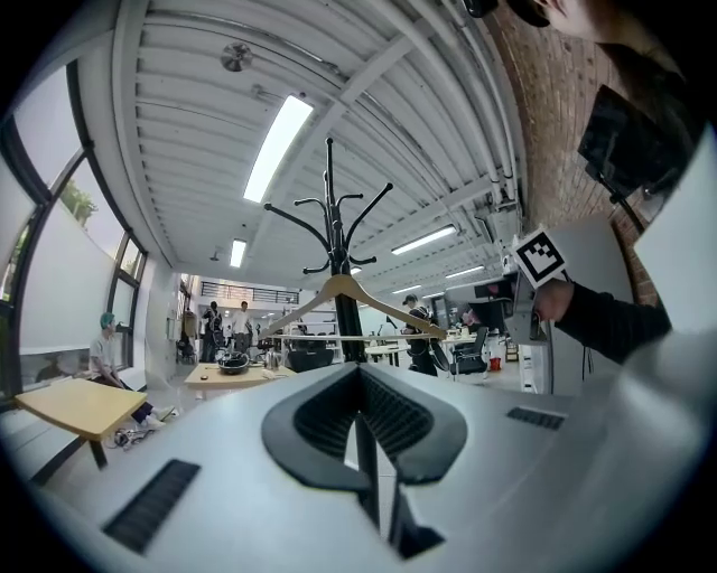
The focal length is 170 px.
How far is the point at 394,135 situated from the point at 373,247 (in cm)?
210.3

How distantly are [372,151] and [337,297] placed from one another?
1814 millimetres

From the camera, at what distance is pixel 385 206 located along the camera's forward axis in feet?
7.92

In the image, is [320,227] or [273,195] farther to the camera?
[320,227]

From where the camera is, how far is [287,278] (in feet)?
13.34

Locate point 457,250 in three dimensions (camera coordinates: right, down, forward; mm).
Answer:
(2221, -788, 3452)

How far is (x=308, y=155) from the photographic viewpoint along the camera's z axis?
1291 mm

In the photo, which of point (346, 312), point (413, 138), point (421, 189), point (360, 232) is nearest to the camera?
point (346, 312)

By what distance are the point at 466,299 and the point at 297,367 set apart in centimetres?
189.2

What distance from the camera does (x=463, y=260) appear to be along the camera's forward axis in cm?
370.7

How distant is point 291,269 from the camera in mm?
4033

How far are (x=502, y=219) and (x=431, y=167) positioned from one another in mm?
1689

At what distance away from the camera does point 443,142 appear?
1375mm

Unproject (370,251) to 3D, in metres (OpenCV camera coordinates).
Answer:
(0.233, -0.695, 3.417)

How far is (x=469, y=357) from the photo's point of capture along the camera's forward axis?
2317 mm

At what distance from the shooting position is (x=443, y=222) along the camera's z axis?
106.57 inches

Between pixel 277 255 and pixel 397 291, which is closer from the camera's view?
pixel 277 255

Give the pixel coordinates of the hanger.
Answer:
[348, 290]
